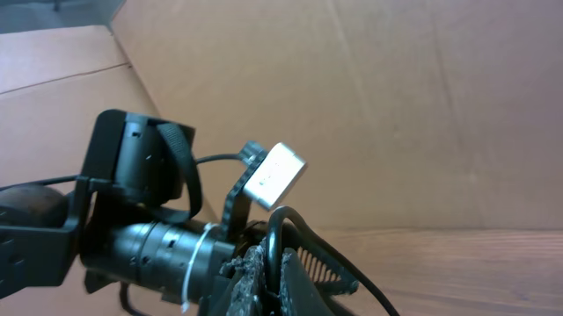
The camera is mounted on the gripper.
Is pixel (478, 118) at a shallower depth than pixel (354, 144)? Yes or no? Yes
is pixel (43, 224) behind pixel (526, 238) depth-wise
Yes or no? No
Does the camera see pixel (280, 195) from a shorter distance than pixel (295, 19)? Yes or no? Yes
What's the z-distance of pixel (116, 44) from the camera? Report lengths in mm. 931 millimeters
